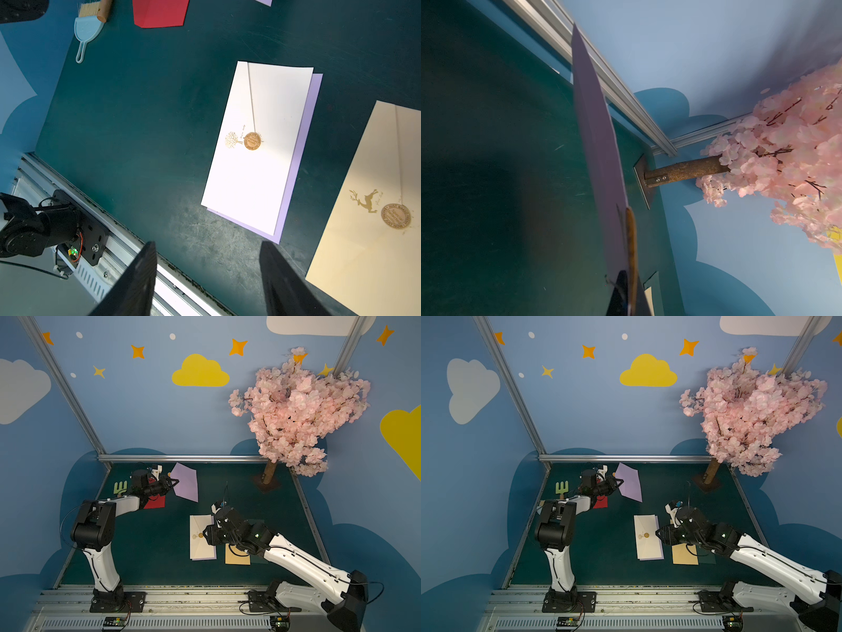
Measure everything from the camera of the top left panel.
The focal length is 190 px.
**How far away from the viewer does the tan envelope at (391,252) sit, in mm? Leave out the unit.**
210

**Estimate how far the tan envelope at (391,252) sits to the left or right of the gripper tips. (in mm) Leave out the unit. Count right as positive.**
204

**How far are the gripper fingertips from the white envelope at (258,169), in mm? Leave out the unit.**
202

